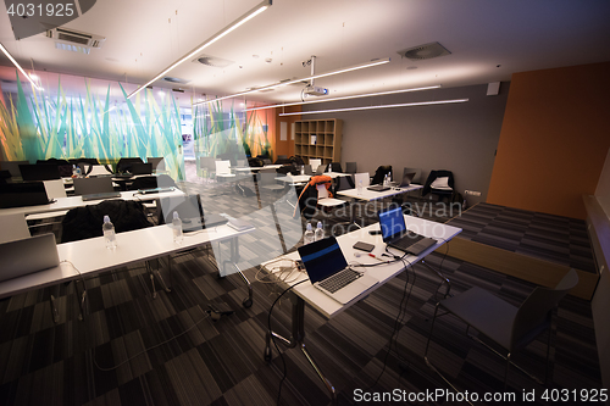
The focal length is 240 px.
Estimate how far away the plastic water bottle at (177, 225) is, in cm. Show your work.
Edge pixels: (175, 210), (178, 243)
Actual size: about 31.0 cm
Size in pixels = sqrt((178 - 175)^2 + (243 - 210)^2) = 33 px
Distance from the camera = focal length * actual size / size in pixels = 240 * 31.0 / 33 = 225.5 cm
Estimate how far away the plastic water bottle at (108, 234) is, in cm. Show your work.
Edge pixels: (106, 214), (111, 249)
Actual size: about 29.4 cm
Size in pixels = sqrt((111 - 106)^2 + (249 - 214)^2) = 35 px
Distance from the camera = focal length * actual size / size in pixels = 240 * 29.4 / 35 = 201.6 cm
